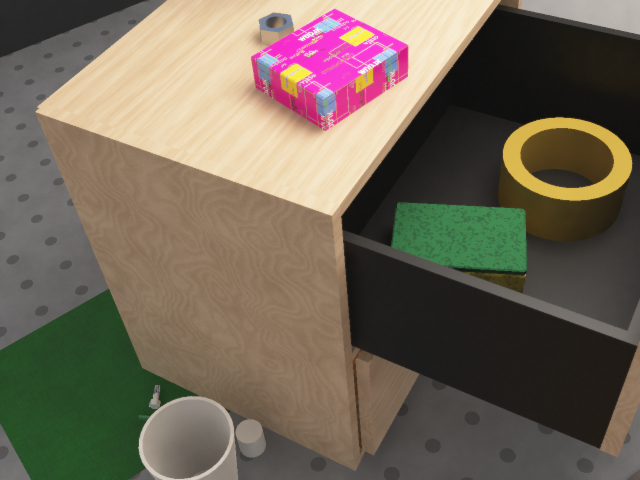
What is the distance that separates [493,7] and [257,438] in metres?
0.428

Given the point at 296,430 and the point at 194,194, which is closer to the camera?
the point at 194,194

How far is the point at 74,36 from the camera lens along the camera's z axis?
1.275 m

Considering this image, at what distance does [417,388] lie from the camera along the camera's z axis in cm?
78.7

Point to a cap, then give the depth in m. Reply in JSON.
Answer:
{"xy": [250, 438], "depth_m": 0.733}

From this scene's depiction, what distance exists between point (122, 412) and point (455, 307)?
1.357 feet

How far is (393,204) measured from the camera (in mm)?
717

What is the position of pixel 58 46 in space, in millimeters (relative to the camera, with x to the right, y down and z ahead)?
(-411, -304, 1259)

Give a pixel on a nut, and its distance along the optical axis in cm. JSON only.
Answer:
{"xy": [275, 27], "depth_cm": 63.2}

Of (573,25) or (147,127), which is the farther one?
(573,25)

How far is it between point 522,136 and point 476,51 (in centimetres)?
10.7

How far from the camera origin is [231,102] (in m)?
0.576

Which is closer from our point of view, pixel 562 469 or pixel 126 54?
pixel 126 54

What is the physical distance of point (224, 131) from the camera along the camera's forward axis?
0.554 meters

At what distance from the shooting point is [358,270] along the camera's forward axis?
547 mm

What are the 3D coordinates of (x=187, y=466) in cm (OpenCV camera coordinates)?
(-12.0, 20.5, 72.5)

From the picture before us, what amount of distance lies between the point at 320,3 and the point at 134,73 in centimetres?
16.4

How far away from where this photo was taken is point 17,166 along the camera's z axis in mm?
1066

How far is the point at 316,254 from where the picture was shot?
0.527m
